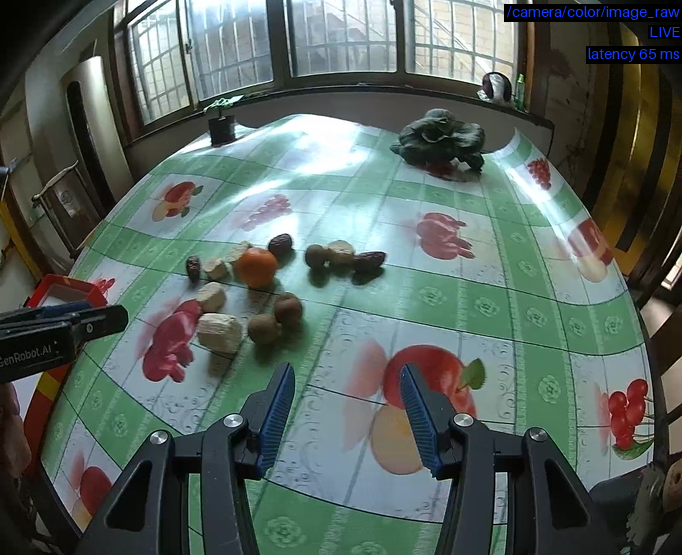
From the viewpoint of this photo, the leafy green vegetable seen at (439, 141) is 366 mm away.
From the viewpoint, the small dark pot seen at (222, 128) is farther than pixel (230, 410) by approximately 266 mm.
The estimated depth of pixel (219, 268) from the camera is 233 mm.
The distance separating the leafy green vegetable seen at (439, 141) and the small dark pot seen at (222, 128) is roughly 433 mm.
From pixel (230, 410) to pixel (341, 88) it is 1329 mm.
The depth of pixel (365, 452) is 137 mm.
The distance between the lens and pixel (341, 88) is 928 mm.
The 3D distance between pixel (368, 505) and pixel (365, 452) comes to 34 mm.
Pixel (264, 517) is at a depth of 110 mm.
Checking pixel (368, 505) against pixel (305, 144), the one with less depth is pixel (368, 505).
